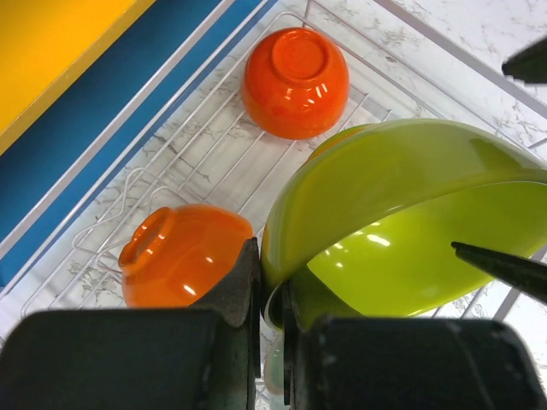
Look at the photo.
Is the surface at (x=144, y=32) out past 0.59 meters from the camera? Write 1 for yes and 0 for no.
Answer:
0
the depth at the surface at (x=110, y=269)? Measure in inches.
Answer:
13.1 inches
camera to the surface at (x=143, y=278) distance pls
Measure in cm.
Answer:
23.3 centimeters
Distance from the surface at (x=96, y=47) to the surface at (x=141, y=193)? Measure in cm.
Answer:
15.7 centimeters
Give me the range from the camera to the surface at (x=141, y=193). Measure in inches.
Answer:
13.6 inches
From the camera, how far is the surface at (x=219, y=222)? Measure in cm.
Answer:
24.0 centimeters
